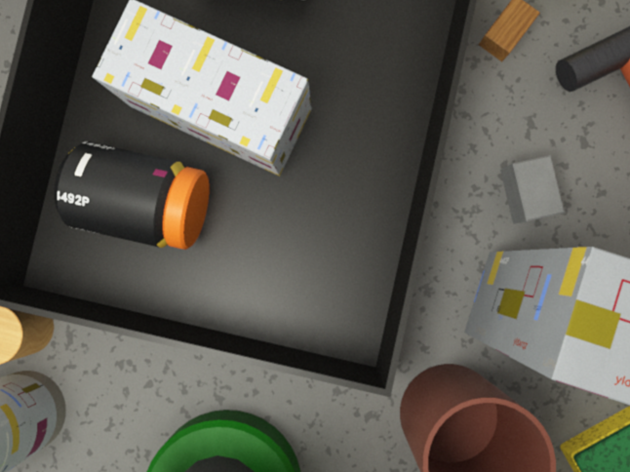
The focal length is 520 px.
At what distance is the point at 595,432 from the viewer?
1.310ft

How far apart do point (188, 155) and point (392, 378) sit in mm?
236

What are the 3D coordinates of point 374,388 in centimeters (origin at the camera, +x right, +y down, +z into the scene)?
(3.9, 10.0, 34.3)

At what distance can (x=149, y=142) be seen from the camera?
16.86 inches

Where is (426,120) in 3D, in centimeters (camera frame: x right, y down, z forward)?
(9.0, -9.3, 42.3)

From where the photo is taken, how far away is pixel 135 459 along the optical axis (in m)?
0.420

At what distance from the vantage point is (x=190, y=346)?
1.141 feet

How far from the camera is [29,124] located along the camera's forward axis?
1.271ft

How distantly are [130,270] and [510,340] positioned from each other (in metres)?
0.290

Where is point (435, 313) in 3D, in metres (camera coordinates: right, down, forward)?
(0.096, 0.062, 0.419)

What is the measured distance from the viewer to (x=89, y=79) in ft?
1.417

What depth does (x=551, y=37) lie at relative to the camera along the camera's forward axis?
42.6 cm

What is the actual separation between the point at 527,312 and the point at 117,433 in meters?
0.325

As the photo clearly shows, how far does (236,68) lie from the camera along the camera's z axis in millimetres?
356

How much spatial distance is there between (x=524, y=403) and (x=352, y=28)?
0.330 m

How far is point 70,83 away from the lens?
1.407 ft

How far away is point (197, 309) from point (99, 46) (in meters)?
0.231
